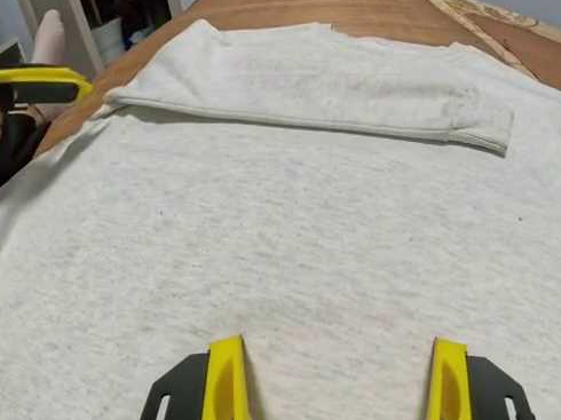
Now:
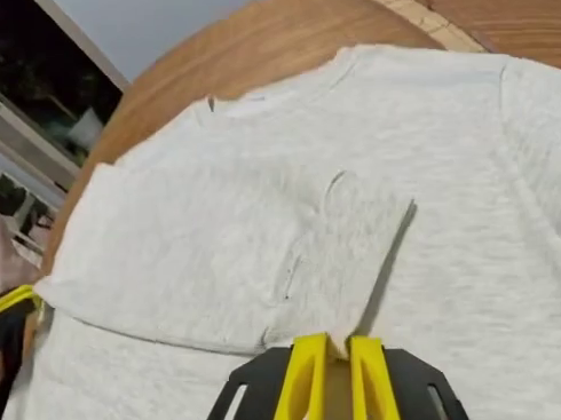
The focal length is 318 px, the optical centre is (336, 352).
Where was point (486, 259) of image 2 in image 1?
[559, 173]
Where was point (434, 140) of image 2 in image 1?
[524, 114]
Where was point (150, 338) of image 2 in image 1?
[291, 132]
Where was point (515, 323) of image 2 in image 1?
out of view
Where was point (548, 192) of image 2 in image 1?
out of view
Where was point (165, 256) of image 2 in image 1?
[305, 94]
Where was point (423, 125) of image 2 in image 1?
[516, 105]
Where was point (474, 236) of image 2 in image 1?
[552, 162]
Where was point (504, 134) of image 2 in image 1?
out of view
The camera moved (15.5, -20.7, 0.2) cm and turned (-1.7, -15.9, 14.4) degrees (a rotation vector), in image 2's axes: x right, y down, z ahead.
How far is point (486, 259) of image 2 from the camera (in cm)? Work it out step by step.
In image 1: (559, 173)
Lens distortion: too large to triangulate
Depth ≈ 19.0 cm
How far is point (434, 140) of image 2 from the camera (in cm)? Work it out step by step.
In image 1: (524, 114)
Lens distortion: too large to triangulate
Depth ≈ 22.9 cm
